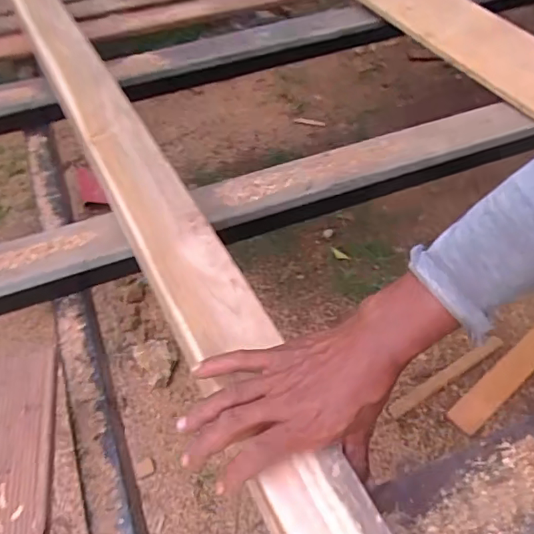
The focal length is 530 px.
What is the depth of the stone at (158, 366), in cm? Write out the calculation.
Opposite edges: (155, 339), (155, 388)
Physical span ≈ 13.0 cm
Span in the image = 388 - 339 = 49 px
Depth = focal length · physical span / span in the image = 530 · 13.0 / 49 = 140.6 cm
